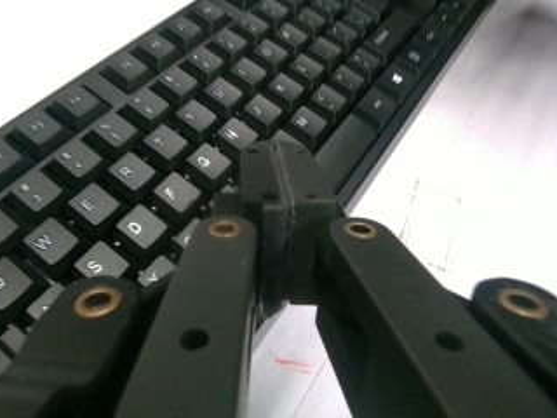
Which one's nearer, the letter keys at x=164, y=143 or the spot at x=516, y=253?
letter keys at x=164, y=143
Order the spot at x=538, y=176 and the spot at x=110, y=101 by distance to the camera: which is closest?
spot at x=110, y=101
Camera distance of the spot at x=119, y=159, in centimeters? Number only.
14.6
